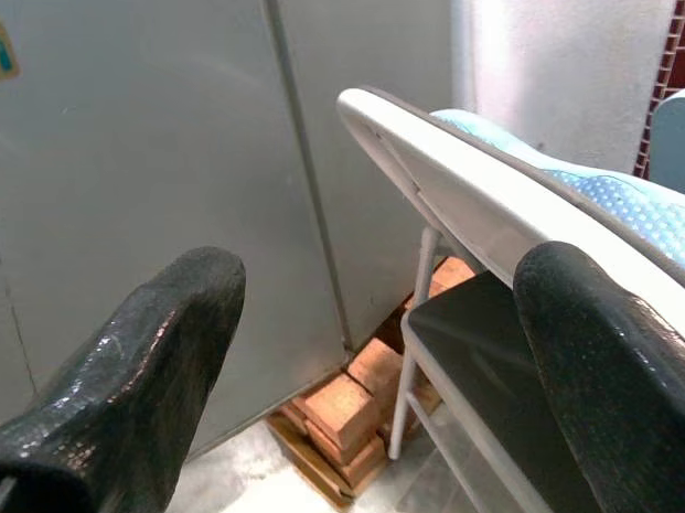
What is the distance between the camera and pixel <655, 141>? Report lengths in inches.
20.7 in.

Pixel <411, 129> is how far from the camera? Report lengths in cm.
About 22.4 cm from the camera.

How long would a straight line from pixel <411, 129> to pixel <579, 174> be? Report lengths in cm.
It's about 11.8 cm.

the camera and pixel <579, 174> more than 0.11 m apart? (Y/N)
Y

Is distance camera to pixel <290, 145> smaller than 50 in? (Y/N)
Y

